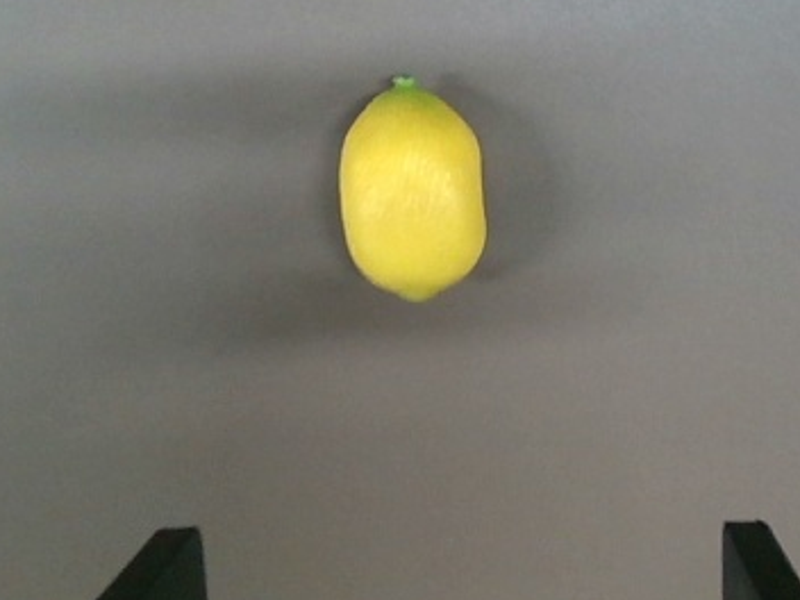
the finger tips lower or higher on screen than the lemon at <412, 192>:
lower
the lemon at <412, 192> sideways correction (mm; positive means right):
-31
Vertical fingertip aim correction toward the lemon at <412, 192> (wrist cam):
up
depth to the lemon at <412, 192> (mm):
349
